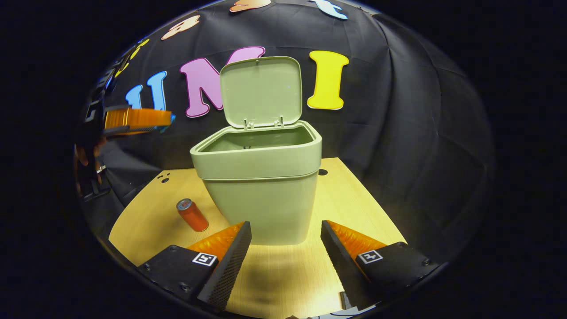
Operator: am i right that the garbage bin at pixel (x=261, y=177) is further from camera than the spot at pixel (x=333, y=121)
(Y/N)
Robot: N
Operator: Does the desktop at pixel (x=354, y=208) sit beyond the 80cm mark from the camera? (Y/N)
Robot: N
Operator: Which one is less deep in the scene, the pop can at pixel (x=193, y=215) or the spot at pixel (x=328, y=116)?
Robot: the pop can at pixel (x=193, y=215)
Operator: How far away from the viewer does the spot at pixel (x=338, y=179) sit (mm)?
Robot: 548mm
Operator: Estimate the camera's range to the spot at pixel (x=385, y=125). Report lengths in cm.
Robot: 53.8cm
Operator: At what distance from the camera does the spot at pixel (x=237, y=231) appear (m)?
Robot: 0.113m
